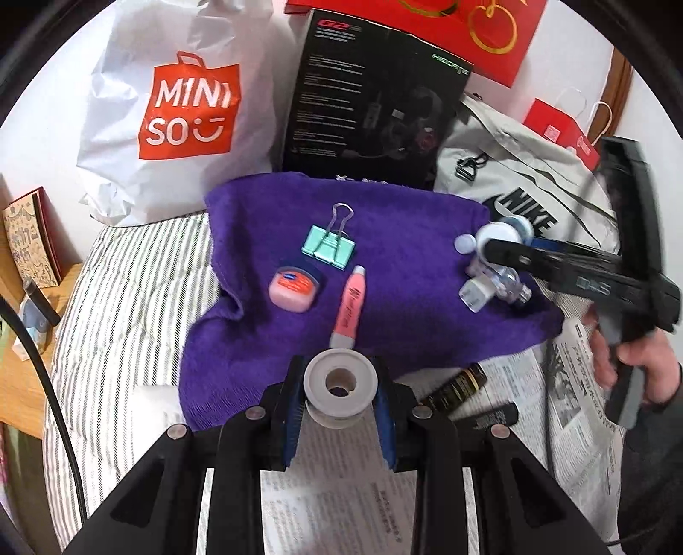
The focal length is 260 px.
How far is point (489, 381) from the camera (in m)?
0.197
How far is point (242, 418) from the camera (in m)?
0.074
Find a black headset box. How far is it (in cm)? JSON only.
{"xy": [375, 99], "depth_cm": 23.7}
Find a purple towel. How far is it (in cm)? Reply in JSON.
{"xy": [416, 320], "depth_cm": 21.7}
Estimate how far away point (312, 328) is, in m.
0.191
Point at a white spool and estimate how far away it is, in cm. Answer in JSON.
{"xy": [345, 369], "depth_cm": 10.1}
